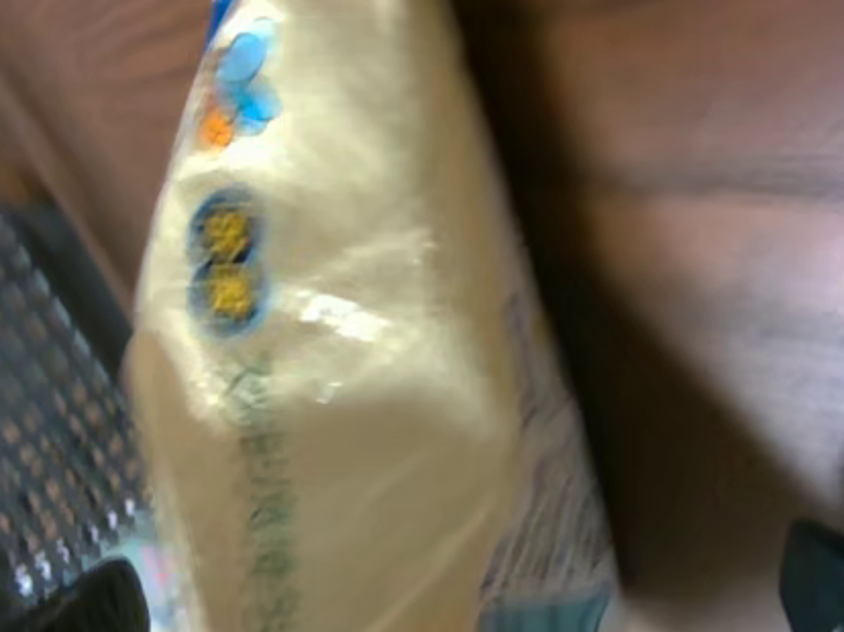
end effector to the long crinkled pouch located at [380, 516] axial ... 8 millimetres
